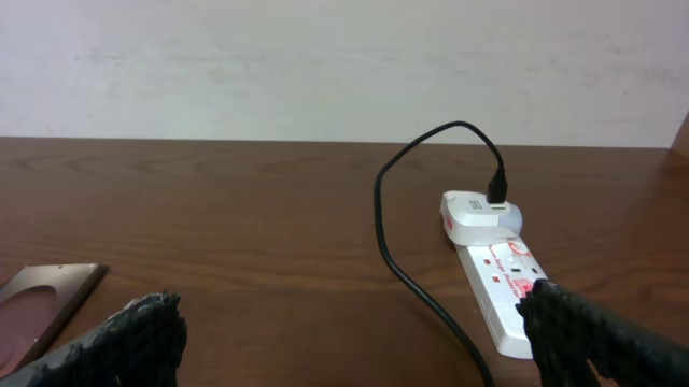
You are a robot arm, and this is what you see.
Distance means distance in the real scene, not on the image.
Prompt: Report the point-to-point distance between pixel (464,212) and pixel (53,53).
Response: approximately 67cm

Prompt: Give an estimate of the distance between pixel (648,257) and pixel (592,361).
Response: approximately 41cm

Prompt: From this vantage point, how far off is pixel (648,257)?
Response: approximately 37cm

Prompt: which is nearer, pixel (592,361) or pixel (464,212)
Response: pixel (592,361)

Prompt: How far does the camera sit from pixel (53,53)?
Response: approximately 56cm

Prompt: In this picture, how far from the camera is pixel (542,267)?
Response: approximately 35cm

